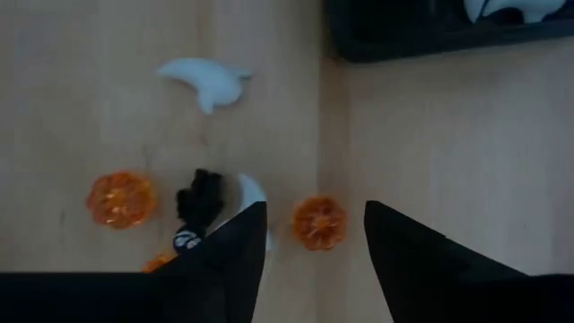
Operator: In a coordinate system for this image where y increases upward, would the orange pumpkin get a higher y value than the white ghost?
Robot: No
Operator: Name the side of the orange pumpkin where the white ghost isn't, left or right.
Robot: Right
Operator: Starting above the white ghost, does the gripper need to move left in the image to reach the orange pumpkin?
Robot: No
